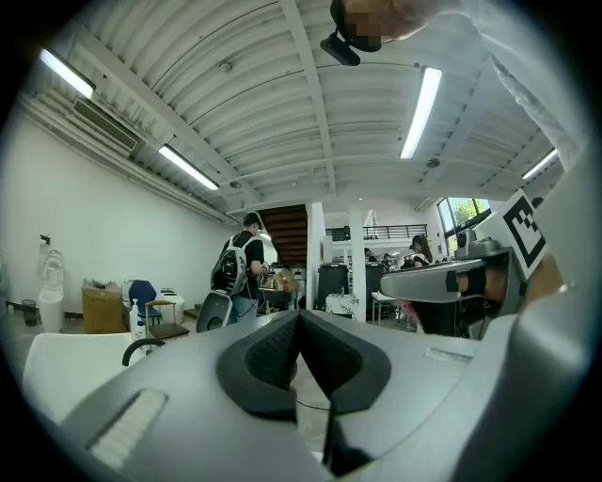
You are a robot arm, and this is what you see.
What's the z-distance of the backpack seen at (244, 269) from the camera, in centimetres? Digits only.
121

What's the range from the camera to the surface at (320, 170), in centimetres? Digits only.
238

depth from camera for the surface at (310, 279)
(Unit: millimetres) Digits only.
2791

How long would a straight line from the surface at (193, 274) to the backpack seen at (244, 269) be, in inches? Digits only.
113

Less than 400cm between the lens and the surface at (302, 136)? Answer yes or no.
Yes

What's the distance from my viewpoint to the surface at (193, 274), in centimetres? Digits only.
301

